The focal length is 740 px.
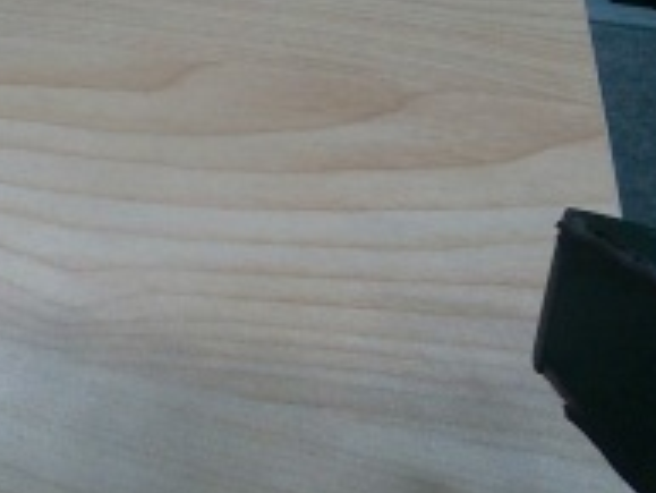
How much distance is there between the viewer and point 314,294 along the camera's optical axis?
14.2 centimetres

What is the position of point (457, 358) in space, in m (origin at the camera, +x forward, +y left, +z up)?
(0.137, -0.022, -0.020)

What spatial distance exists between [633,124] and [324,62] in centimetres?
101.6

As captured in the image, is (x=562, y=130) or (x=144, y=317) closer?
(x=144, y=317)

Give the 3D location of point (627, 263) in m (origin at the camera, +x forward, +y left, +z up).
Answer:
(0.086, -0.031, -0.002)

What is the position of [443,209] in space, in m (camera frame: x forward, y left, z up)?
(0.158, -0.022, 0.008)

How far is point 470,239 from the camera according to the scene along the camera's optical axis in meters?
0.154

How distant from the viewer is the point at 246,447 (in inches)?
4.80

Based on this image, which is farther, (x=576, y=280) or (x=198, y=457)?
(x=198, y=457)

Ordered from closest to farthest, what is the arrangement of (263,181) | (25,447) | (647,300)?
(647,300) → (25,447) → (263,181)

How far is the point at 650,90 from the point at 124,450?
1.166m

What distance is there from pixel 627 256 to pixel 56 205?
0.351 feet

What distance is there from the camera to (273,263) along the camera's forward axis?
145mm

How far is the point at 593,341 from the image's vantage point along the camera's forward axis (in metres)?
0.092

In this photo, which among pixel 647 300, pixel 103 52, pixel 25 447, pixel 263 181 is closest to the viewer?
pixel 647 300

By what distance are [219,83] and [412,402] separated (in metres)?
0.089

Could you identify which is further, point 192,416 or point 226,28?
point 226,28

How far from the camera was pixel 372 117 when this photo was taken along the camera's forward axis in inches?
6.82

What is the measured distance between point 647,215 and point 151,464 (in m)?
0.984

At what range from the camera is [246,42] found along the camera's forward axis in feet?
0.608

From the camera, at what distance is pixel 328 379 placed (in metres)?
0.132

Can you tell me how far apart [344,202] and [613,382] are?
0.076 meters

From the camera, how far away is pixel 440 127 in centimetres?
17.3
